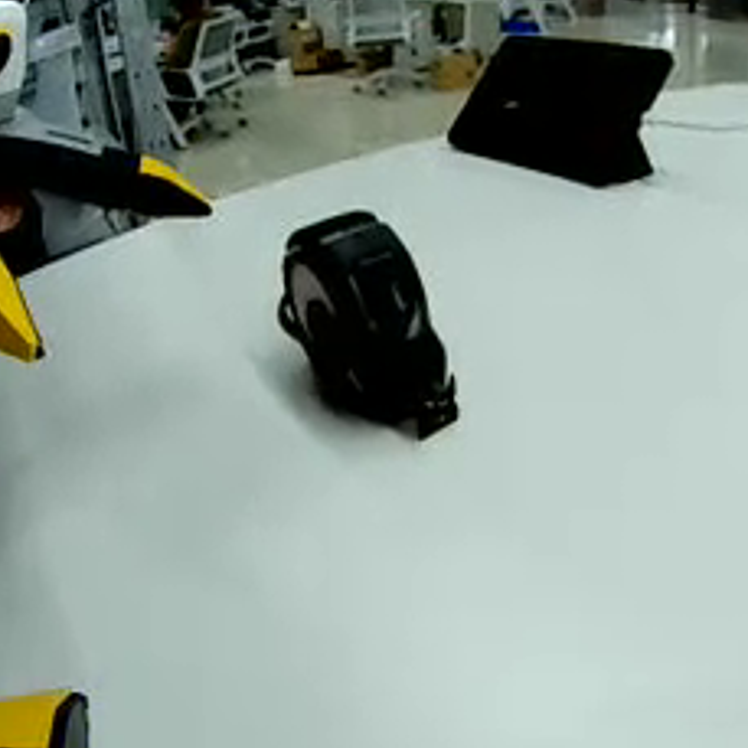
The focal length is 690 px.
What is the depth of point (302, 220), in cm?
56.8
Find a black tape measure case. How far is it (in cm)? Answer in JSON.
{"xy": [351, 308], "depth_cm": 30.6}
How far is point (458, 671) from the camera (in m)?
0.210
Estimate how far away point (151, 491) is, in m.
0.291
